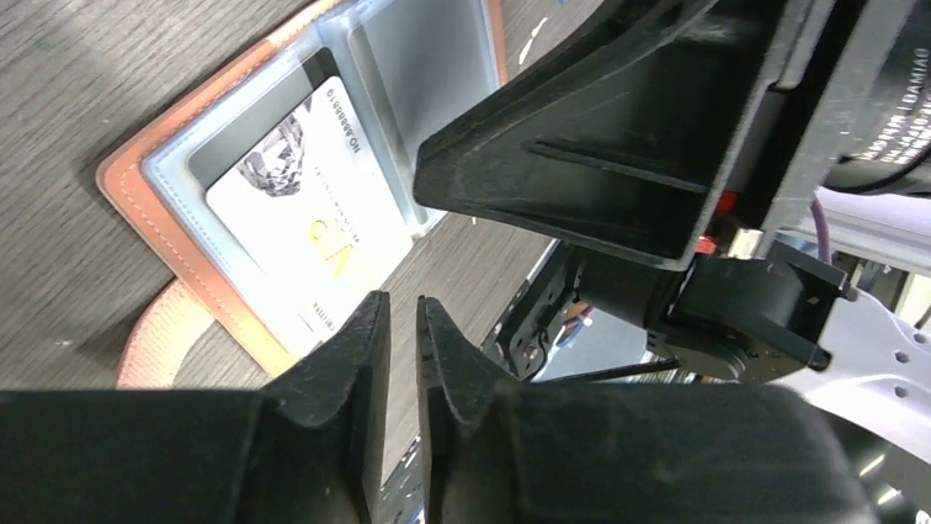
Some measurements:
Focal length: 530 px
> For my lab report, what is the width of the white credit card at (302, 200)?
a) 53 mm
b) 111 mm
a
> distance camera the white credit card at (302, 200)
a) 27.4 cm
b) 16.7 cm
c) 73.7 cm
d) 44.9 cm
b
